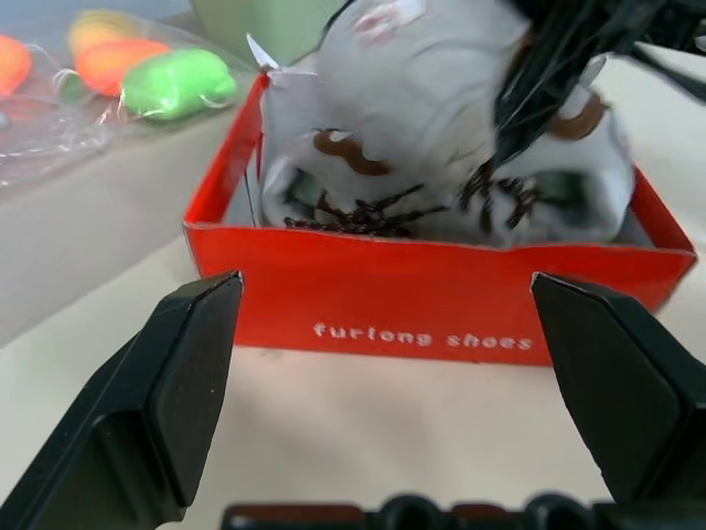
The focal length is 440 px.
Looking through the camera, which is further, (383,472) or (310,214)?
(310,214)

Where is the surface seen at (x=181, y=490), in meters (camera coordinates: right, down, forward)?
(-0.027, 0.035, 0.066)

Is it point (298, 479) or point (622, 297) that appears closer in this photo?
point (622, 297)

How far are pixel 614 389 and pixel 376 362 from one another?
149 millimetres

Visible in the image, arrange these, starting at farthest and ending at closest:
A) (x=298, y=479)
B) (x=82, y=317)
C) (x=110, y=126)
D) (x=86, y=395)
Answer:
(x=110, y=126) → (x=82, y=317) → (x=298, y=479) → (x=86, y=395)

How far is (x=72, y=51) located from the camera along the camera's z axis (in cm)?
42.7

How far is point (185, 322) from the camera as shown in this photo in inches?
2.77

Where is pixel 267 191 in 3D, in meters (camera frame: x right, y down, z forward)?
(-0.046, -0.041, 0.233)

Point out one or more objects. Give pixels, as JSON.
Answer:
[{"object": "red shoebox", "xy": [441, 292]}]

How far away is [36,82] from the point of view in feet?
1.284

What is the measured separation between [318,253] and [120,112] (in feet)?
0.991

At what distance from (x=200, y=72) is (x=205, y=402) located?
37.0 centimetres

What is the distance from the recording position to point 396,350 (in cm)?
21.3

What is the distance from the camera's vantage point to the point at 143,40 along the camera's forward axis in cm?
42.8

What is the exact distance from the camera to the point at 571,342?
0.285 ft

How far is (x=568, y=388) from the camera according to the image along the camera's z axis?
8.8cm

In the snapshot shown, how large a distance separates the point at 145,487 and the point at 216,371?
24 millimetres

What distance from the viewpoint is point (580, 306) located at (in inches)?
3.31
